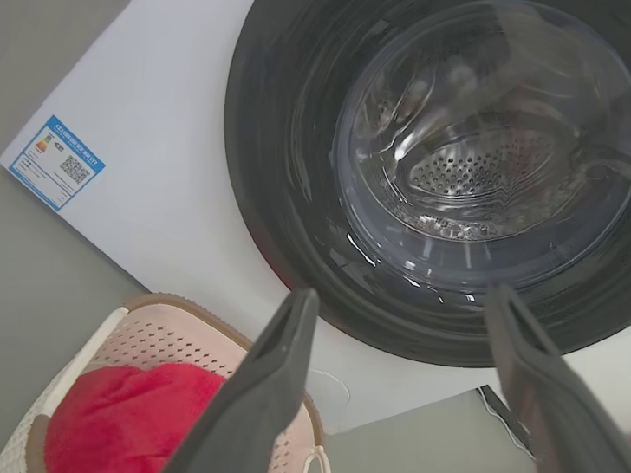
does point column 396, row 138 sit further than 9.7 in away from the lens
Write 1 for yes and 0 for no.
1
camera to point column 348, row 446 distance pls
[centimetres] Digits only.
76.4
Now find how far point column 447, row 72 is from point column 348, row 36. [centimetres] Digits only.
10.0
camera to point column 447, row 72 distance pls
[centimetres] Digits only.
38.5
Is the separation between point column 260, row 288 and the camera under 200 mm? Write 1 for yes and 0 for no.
0
